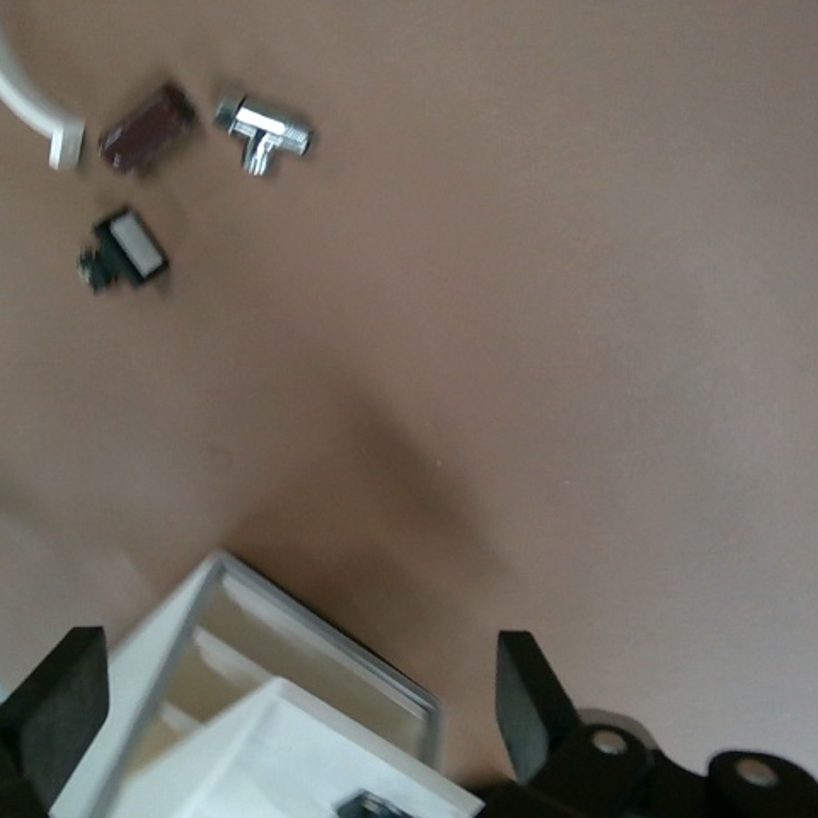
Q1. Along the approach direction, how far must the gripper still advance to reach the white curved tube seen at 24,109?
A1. 27.8 centimetres

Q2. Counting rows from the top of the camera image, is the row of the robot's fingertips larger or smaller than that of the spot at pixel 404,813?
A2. smaller

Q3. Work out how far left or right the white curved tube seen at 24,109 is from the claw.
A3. left: 19.4 centimetres

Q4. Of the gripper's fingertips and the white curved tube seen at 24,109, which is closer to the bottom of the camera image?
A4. the gripper's fingertips

